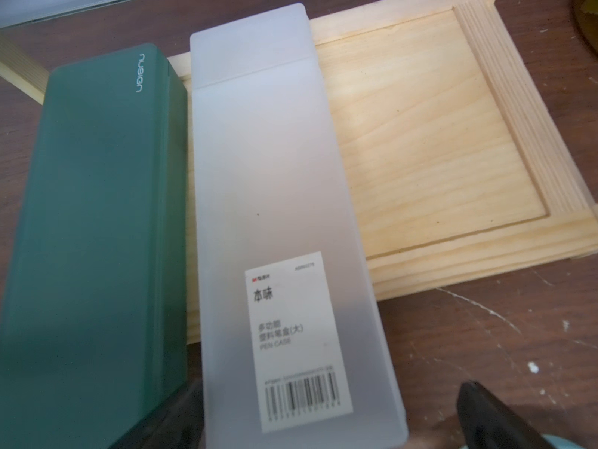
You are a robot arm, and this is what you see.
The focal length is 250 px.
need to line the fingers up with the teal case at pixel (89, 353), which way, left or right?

Left

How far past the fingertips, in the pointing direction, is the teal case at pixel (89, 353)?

1.1 cm

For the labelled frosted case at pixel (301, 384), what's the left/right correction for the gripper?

1.1 cm to the left

